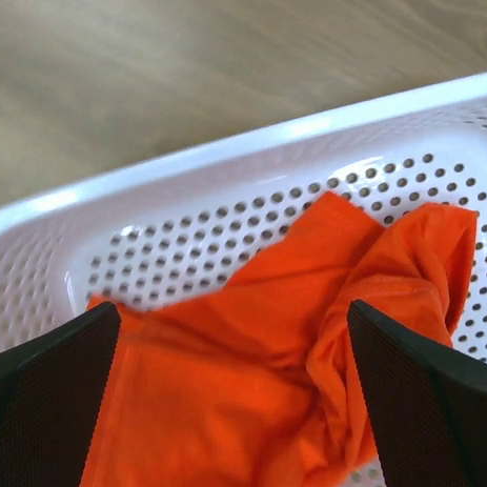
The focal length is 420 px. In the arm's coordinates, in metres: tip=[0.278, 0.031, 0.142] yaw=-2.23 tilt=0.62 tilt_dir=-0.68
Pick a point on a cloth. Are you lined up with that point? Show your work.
Cloth: pixel (234, 405)
Spot straight below the gripper: (236, 237)
Gap right in the picture ~ -0.002 m
Gap up in the picture ~ -0.085 m
Picture right, in the arm's axes = (cos(yaw), sin(yaw)) = (cos(-2.23), sin(-2.23)) = (-0.612, -0.790)
Picture up, in the arm's axes = (-sin(yaw), cos(yaw)) = (0.790, -0.612)
Move = gap right * picture right + gap up * picture up = -0.002 * (-0.612, -0.790) + (-0.085) * (0.790, -0.612) = (-0.066, 0.054) m
Target = tip + move = (0.278, 0.031) + (-0.066, 0.054) = (0.212, 0.085) m
Length of the move = sqrt((-0.066)**2 + 0.054**2) = 0.085 m
Lined up (within 0.02 m)? 0.085 >= 0.02, so no
